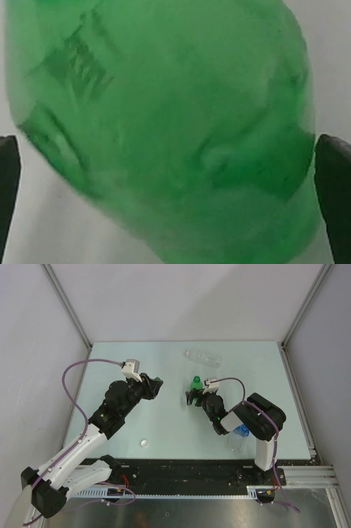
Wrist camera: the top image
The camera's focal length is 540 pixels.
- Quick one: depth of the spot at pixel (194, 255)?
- 6.4 in
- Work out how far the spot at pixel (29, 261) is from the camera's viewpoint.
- 8.3 in
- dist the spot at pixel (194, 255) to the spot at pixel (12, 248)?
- 3.4 in
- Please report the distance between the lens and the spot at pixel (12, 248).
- 8.4 in
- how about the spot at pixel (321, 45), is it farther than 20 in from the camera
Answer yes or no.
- No
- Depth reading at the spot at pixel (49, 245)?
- 8.3 in
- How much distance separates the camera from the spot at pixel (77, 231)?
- 8.3 in
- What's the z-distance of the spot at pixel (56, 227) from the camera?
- 8.4 in
